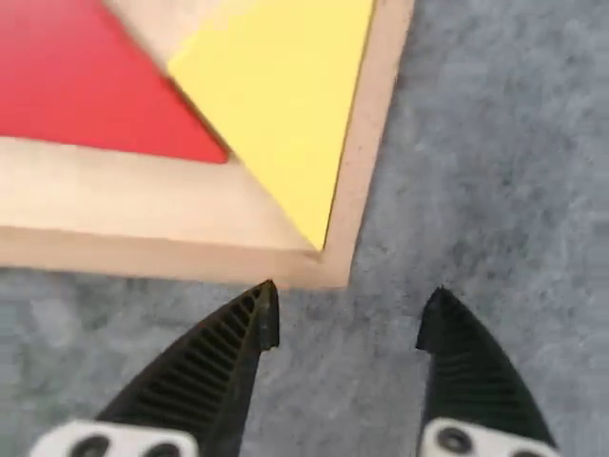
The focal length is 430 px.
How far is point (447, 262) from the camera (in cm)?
16.2
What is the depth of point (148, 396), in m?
0.082
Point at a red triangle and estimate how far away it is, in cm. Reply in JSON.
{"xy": [87, 86], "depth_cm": 11.4}
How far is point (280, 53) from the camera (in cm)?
11.8
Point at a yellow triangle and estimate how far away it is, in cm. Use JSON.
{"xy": [286, 95], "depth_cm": 12.3}
